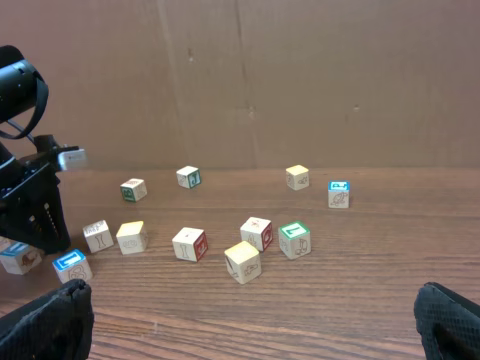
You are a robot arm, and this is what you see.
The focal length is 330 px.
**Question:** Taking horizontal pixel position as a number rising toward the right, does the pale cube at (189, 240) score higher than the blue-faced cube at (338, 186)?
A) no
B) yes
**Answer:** A) no

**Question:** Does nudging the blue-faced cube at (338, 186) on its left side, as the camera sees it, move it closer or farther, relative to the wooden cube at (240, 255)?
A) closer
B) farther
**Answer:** B) farther

